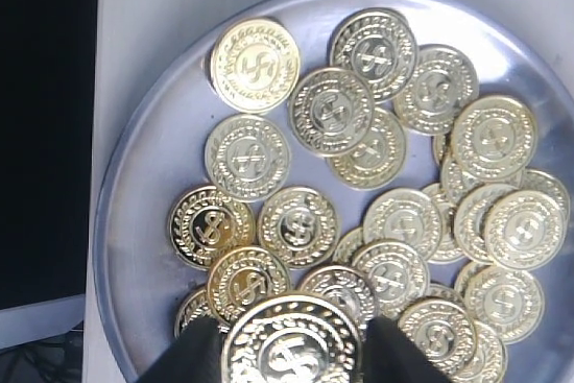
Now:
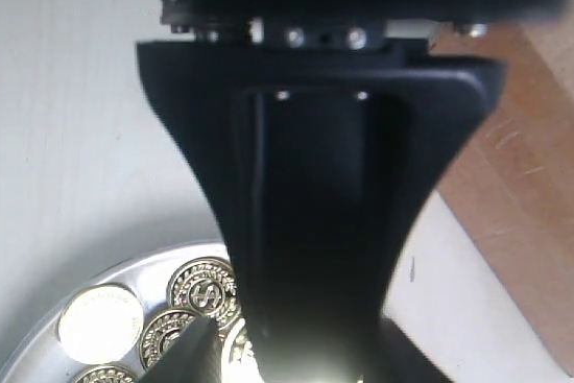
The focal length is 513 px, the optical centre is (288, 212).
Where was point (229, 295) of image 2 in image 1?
[400, 63]
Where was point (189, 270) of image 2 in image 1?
[360, 22]
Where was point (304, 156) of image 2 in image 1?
out of view
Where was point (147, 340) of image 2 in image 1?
[300, 98]
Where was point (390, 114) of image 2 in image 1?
moved
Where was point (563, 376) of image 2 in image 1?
out of view
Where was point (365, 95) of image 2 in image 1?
out of view
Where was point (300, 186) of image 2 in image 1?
out of view
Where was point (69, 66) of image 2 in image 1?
out of view
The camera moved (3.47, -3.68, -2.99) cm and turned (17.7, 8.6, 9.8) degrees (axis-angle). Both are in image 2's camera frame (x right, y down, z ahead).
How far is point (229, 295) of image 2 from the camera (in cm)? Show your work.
Same point in image 1: (400, 63)
Lens distortion: small
With the camera's turn undone = (400, 63) rotated by (-17.7, -8.6, -9.8) degrees = (306, 217)
Parallax in y = 217 - 295 = -78 px
Pixels from centre = 217 - 212 = 5 px
Depth = (focal length · move down - pixels from centre · move ahead) / parallax = (513 · (-3.68) - 5 · (-2.99)) / (-78) = (-1887.84 - (-14.95)) / (-78) = -1872.89 / (-78) = 24.0 cm
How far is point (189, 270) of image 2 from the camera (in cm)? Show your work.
Same point in image 1: (360, 22)
Lens distortion: small
With the camera's turn undone = (360, 22) rotated by (-17.7, -8.6, -9.8) degrees = (262, 186)
Parallax in y = 186 - 270 = -84 px
Pixels from centre = 186 - 212 = -26 px
Depth = (focal length · move down - pixels from centre · move ahead) / parallax = (513 · (-3.68) - (-26) · (-2.99)) / (-84) = (-1887.84 - 77.74) / (-84) = -1965.58 / (-84) = 23.4 cm
